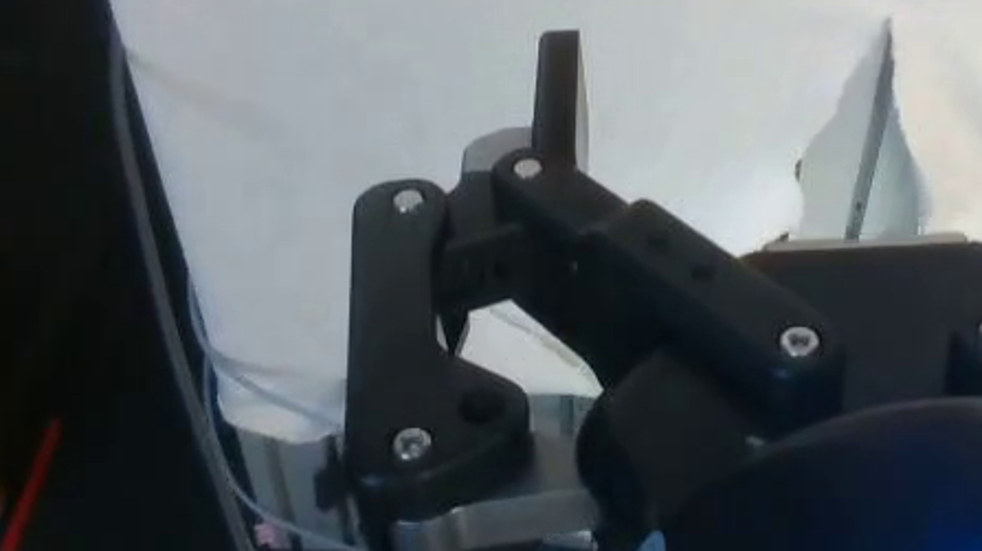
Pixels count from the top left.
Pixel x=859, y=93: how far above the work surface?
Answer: ~0 millimeters
